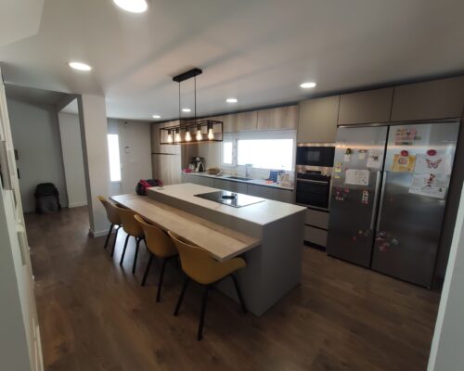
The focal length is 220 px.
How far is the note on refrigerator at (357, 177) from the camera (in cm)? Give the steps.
Endpoints: (345, 177), (369, 177)
Real size ≈ 31.2 cm
Size in pixels = 369 − 345 = 24 px
Depth = focal length × real size / size in pixels = 220 × 31.2 / 24 = 286.0 cm
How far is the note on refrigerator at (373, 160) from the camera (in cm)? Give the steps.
Endpoints: (374, 149), (374, 168)
Real size ≈ 23.2 cm
Size in pixels = 168 − 149 = 19 px
Depth = focal length × real size / size in pixels = 220 × 23.2 / 19 = 268.6 cm
